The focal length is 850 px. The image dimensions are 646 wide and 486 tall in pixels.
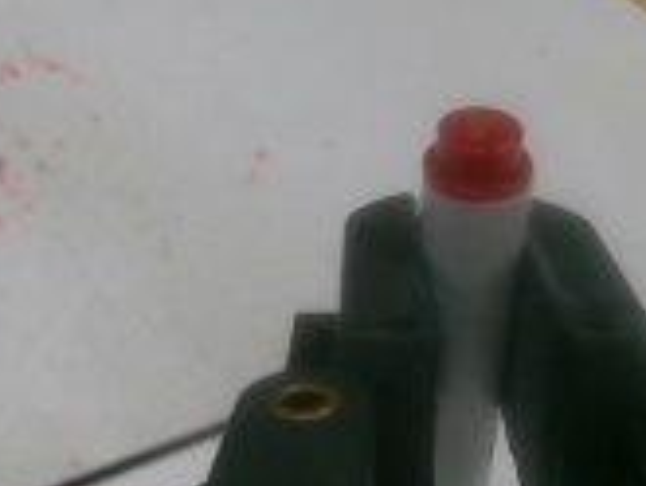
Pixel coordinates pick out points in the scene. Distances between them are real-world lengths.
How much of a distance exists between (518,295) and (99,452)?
12.7 cm

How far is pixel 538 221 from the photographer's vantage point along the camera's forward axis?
3.71 inches

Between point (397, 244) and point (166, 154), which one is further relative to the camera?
point (166, 154)

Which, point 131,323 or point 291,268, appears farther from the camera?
point 291,268

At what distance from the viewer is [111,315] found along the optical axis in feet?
0.717

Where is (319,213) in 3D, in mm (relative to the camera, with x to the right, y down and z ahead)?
(0, -9, 259)

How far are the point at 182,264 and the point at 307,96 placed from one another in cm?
9.8

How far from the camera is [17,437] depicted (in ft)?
0.622

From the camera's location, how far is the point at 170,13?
1.103 ft

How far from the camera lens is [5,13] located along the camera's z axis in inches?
12.55

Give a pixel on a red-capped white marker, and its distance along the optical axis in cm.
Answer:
(471, 366), 9.4 cm

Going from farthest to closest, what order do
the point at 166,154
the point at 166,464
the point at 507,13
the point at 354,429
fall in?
1. the point at 507,13
2. the point at 166,154
3. the point at 166,464
4. the point at 354,429

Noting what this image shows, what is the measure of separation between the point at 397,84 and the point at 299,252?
0.105 meters

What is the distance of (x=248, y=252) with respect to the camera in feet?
0.793

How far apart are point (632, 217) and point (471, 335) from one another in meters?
0.207

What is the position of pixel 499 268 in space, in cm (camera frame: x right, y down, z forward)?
(1.9, 0.3, 8.9)

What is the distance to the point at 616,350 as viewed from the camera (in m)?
0.073

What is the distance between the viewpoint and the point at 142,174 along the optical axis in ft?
0.860
